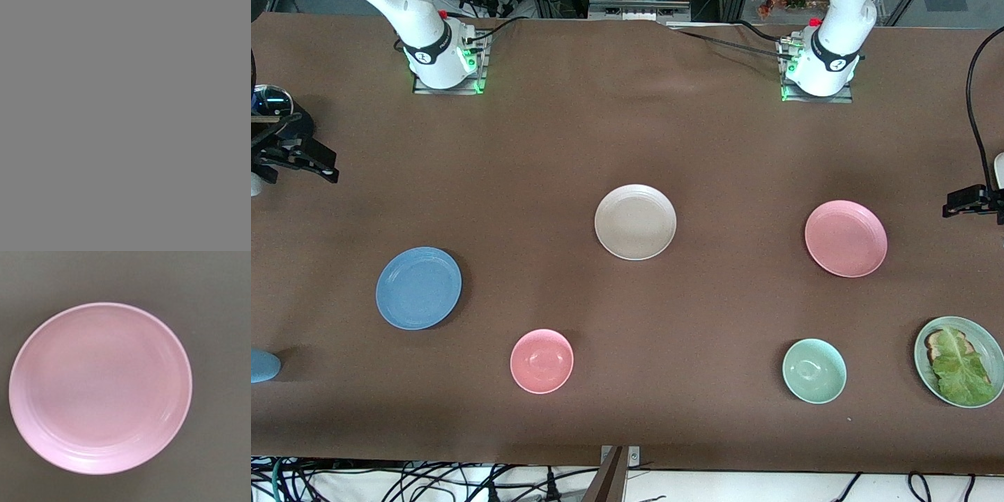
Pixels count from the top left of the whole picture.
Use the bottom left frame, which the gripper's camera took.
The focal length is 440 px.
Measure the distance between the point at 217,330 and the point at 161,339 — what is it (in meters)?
0.068

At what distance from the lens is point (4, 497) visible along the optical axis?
0.526m

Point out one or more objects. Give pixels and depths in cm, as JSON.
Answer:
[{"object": "pink plate", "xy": [101, 388], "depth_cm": 49.9}]

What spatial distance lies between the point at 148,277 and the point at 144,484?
251 millimetres

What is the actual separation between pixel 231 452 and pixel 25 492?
254 millimetres

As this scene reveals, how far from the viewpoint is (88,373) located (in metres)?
0.491

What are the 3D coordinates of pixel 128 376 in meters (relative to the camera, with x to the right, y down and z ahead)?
(0.002, -0.001, 0.499)

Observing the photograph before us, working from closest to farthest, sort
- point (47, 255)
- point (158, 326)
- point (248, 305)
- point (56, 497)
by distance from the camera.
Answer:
point (47, 255) → point (158, 326) → point (248, 305) → point (56, 497)

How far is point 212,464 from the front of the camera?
0.560m

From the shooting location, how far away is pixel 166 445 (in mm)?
542

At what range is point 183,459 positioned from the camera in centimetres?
55.1

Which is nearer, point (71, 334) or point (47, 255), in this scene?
point (47, 255)

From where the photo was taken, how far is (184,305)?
19.22 inches

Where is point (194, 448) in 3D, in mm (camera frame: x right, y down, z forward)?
(79, 85, 549)

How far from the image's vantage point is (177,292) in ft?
1.580

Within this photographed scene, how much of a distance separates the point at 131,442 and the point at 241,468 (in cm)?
14.6

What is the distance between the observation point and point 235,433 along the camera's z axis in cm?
55.2

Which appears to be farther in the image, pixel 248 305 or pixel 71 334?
pixel 248 305
